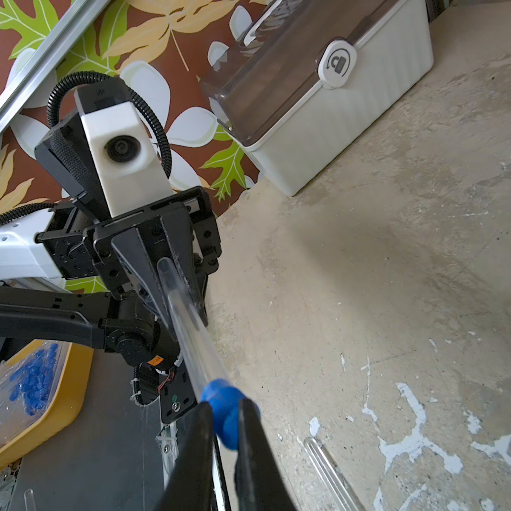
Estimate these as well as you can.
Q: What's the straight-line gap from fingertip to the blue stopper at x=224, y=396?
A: approx. 6 mm
